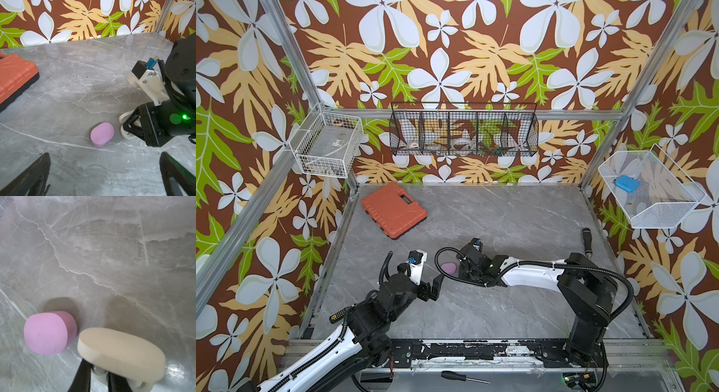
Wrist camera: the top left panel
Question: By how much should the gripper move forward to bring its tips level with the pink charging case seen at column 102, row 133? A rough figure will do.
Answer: 0.13 meters forward.

